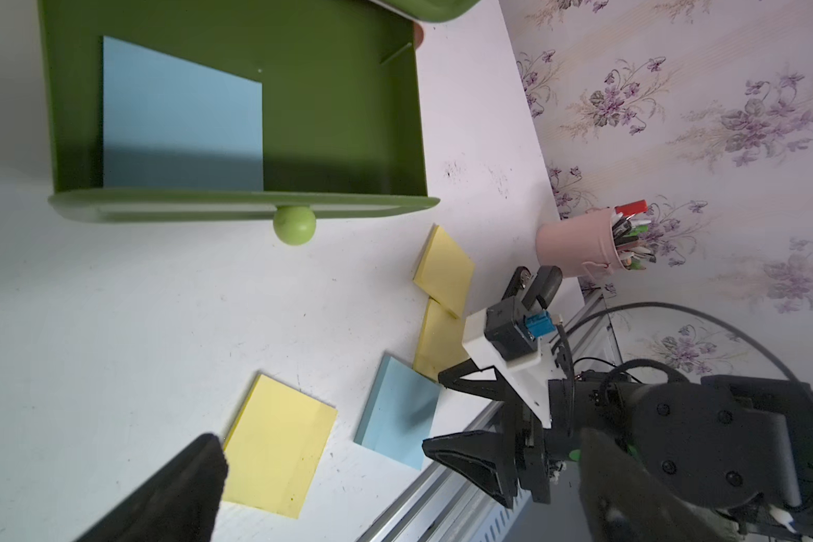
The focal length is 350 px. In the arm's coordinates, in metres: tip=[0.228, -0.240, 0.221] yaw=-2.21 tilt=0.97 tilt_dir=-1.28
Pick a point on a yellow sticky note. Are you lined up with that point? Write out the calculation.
Yellow sticky note: at (274, 446)
Spot straight below the gripper: (213, 389)
Gap right in the picture ≈ 0.045 m
Gap up in the picture ≈ -0.041 m
Picture right, in the arm's axes = (cos(yaw), sin(yaw)) = (cos(-2.21), sin(-2.21)) = (-0.597, -0.803)
Picture up, in the arm's axes = (-sin(yaw), cos(yaw)) = (0.803, -0.597)
Move = gap right * picture right + gap up * picture up = 0.045 * (-0.597, -0.803) + (-0.041) * (0.803, -0.597) = (-0.060, -0.012) m
Target = tip + move = (0.228, -0.240) + (-0.060, -0.012) = (0.168, -0.252) m
Distance to move = sqrt((-0.060)^2 + (-0.012)^2) = 0.061 m
Lined up (within 0.02 m)? 0.061 >= 0.02, so no
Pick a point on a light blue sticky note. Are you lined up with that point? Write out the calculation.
Light blue sticky note: at (180, 111)
Spot straight below the gripper: (213, 389)
Gap right in the picture ≈ -0.054 m
Gap up in the picture ≈ 0.141 m
Picture right, in the arm's axes = (cos(yaw), sin(yaw)) = (cos(-2.21), sin(-2.21)) = (-0.597, -0.803)
Picture up, in the arm's axes = (-sin(yaw), cos(yaw)) = (0.803, -0.597)
Move = gap right * picture right + gap up * picture up = -0.054 * (-0.597, -0.803) + 0.141 * (0.803, -0.597) = (0.145, -0.041) m
Target = tip + move = (0.228, -0.240) + (0.145, -0.041) = (0.373, -0.281) m
Distance to move = sqrt(0.145^2 + (-0.041)^2) = 0.151 m
Lined up (within 0.02 m)? 0.151 >= 0.02, so no
